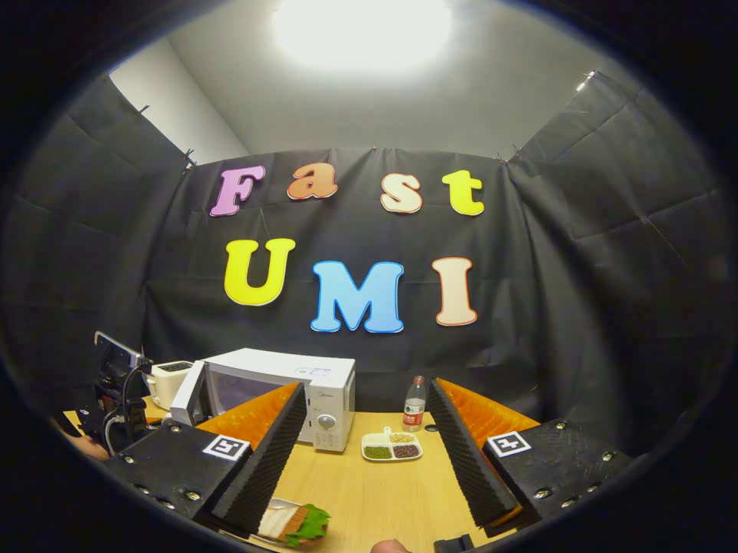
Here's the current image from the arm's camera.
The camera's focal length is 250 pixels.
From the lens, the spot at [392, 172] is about one hundred seven centimetres away.
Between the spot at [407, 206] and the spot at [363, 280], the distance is forty-one centimetres.
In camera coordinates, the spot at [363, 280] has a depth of ninety-four centimetres.
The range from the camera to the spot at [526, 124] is one hundred fifty-nine centimetres.
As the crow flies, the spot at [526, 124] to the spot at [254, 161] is two hundred forty-three centimetres.
